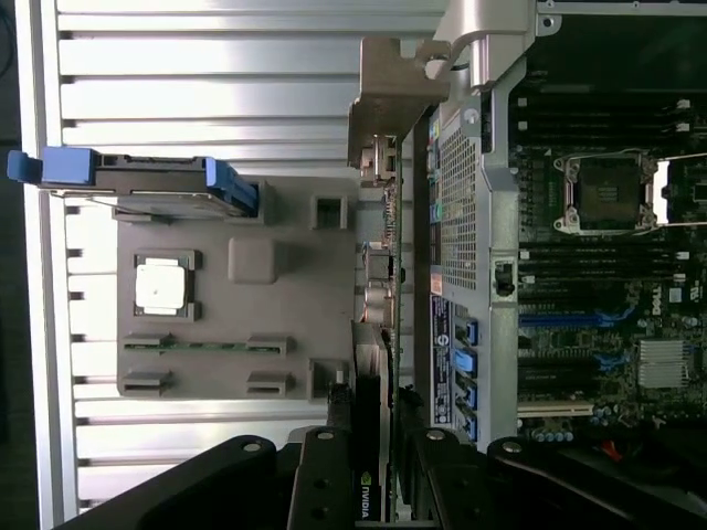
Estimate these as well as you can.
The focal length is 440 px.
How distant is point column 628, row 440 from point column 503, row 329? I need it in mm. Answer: 244
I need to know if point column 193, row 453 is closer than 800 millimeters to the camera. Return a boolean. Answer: True
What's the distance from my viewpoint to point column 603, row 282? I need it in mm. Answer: 401
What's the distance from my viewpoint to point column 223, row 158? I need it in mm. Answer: 407
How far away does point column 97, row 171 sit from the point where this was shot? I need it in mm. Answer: 250
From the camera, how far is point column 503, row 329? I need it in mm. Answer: 248
